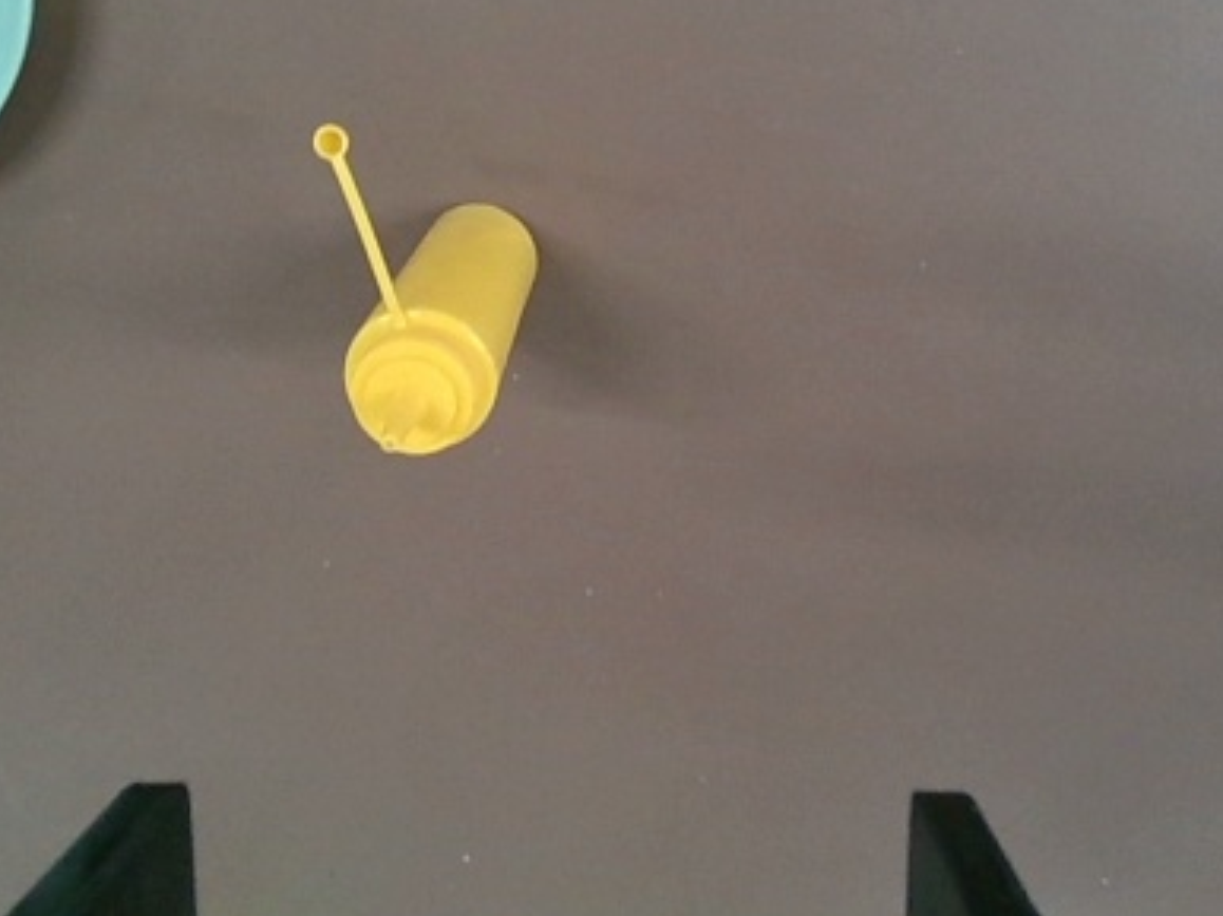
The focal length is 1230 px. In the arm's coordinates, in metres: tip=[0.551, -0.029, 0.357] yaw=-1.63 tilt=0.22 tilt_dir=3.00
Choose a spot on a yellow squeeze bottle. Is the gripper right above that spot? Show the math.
Yellow squeeze bottle: at (426, 359)
Spot straight below the gripper: (621, 230)
Gap right in the image: about -0.056 m
Gap up in the image: about -0.007 m
Image right, in the arm's axes = (cos(yaw), sin(yaw)) = (cos(-1.63), sin(-1.63)) = (-0.059, -0.998)
Image up, in the arm's axes = (-sin(yaw), cos(yaw)) = (0.998, -0.059)
Move = gap right * image right + gap up * image up = -0.056 * (-0.059, -0.998) + (-0.007) * (0.998, -0.059) = (-0.004, 0.056) m
Target = tip + move = (0.551, -0.029) + (-0.004, 0.056) = (0.547, 0.027) m
Distance to move = sqrt((-0.004)^2 + 0.056^2) = 0.056 m
Lined up (within 0.02 m)? 0.056 >= 0.02, so no
